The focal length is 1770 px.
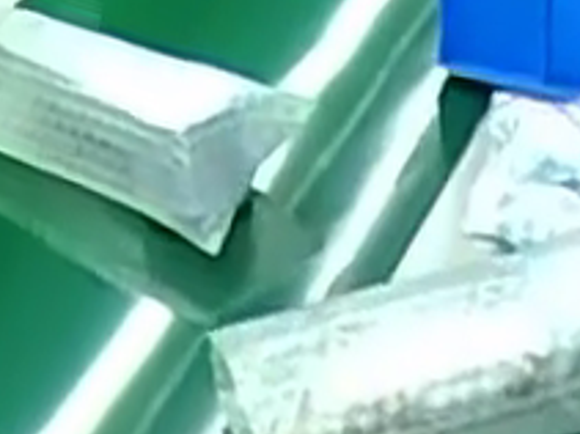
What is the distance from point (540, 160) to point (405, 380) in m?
0.176

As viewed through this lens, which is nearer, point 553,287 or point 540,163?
point 553,287

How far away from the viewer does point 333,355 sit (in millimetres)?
750

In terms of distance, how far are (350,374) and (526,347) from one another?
7.5cm

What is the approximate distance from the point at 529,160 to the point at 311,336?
0.191 meters

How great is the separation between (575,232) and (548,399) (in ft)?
0.477

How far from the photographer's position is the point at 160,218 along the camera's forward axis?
885mm

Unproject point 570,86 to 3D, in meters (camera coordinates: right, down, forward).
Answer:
(0.150, -0.070, 0.966)

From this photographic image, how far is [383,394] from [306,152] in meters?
0.192

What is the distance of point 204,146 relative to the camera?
871 millimetres

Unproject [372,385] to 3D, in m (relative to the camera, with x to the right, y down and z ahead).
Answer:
(0.034, 0.071, 0.756)

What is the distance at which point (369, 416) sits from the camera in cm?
73.5

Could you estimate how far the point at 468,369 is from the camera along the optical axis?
76.1cm

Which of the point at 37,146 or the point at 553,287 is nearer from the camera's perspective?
the point at 553,287

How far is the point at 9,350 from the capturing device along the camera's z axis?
1.140m

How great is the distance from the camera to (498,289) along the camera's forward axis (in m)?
0.759

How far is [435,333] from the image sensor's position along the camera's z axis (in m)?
0.758

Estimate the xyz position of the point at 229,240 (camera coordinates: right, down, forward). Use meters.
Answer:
(-0.031, 0.012, 0.906)

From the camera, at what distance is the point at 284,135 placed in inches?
35.11

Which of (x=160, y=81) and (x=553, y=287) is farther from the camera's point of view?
(x=160, y=81)

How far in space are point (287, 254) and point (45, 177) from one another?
0.134 meters
